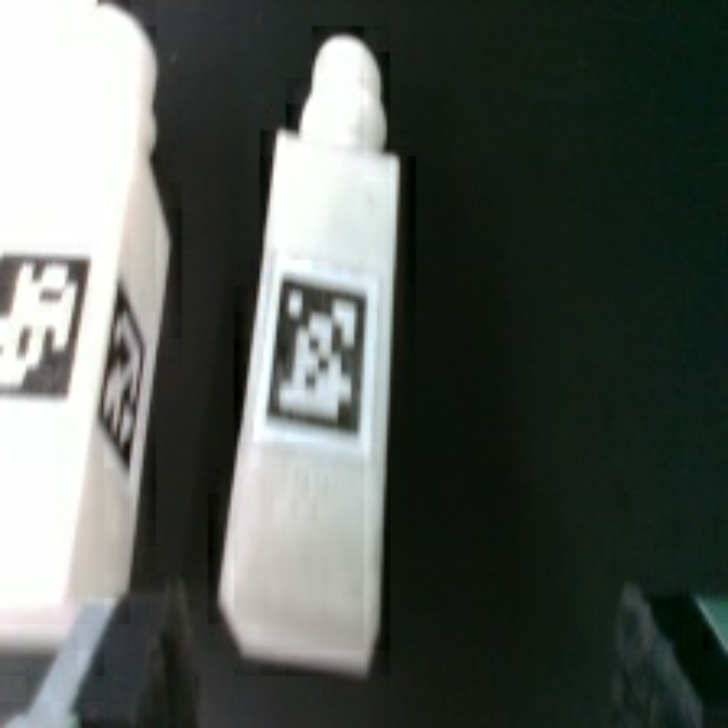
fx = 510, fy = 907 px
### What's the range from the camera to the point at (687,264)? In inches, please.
Approximately 6.6 inches

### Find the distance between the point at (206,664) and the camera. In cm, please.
Approximately 12.4 centimeters

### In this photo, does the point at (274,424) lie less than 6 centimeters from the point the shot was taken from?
No

